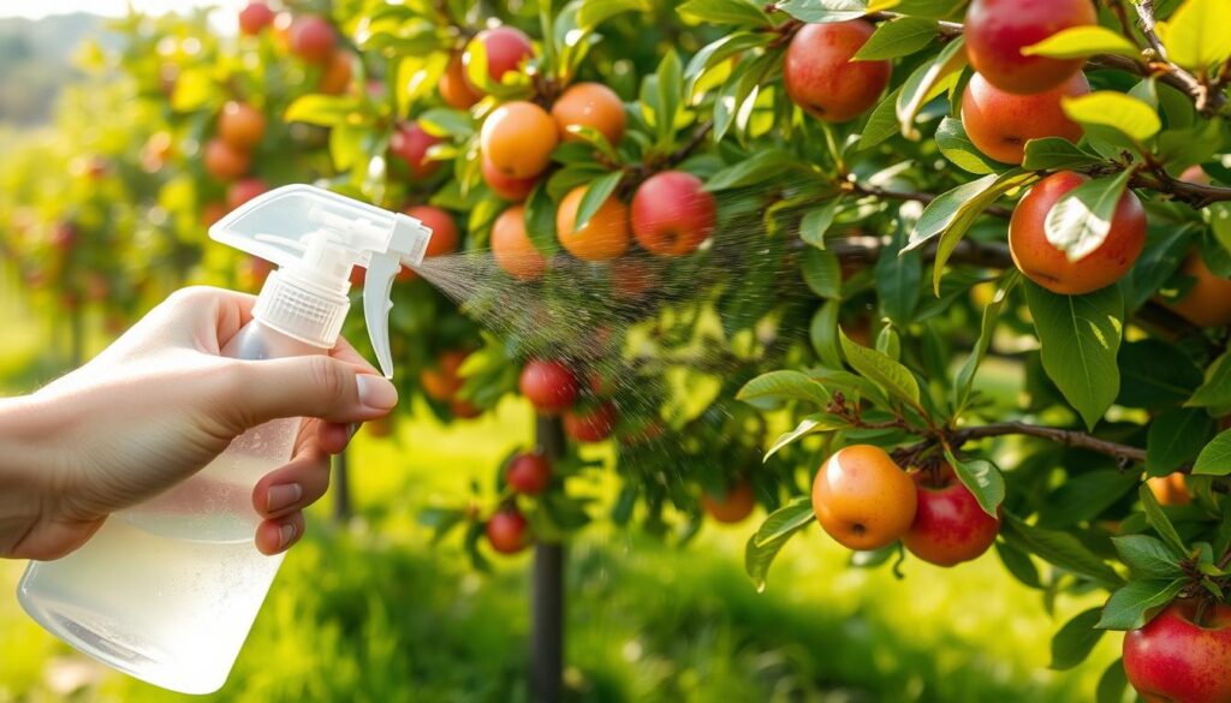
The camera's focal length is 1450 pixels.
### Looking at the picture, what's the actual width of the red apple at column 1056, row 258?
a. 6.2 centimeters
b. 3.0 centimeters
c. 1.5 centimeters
a. 6.2 centimeters

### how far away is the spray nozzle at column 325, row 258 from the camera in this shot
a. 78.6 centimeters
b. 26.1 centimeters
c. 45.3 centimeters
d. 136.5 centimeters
a. 78.6 centimeters

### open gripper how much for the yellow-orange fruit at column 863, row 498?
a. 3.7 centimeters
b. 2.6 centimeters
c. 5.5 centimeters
c. 5.5 centimeters

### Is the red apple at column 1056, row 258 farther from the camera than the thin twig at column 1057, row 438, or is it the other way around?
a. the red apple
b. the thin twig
b. the thin twig

